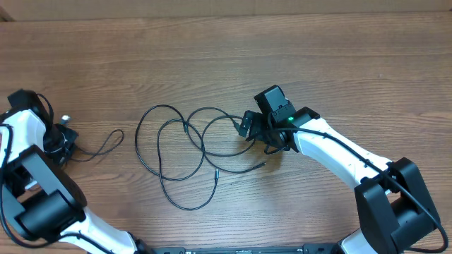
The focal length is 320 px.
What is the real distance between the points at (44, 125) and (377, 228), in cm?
61.4
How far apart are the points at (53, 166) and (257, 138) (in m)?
0.46
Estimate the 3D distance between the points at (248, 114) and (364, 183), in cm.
40.2
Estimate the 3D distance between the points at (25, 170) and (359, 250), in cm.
59.5
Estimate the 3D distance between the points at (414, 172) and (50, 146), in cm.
72.4
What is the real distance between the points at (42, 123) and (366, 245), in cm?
64.8
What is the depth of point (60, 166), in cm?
79.2
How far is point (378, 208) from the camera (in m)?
0.44
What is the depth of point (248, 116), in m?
0.81
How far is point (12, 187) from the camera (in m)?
0.49
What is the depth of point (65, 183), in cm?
49.1
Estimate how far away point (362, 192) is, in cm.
44.0
